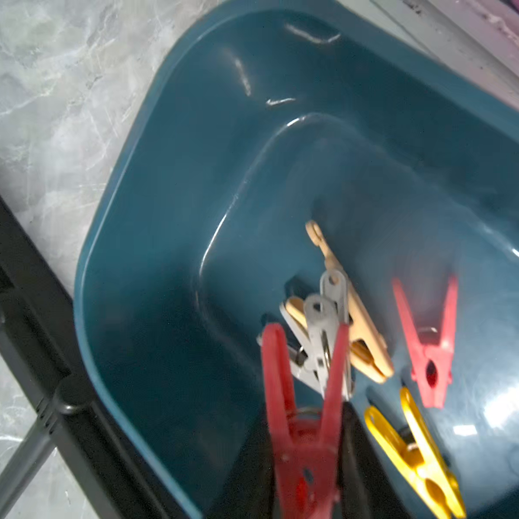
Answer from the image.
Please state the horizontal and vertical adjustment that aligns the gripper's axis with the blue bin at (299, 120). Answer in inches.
left by 0; up by 3

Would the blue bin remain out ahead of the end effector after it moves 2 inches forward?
yes

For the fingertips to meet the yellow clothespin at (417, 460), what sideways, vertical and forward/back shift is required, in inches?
right by 2; down by 2; forward by 1

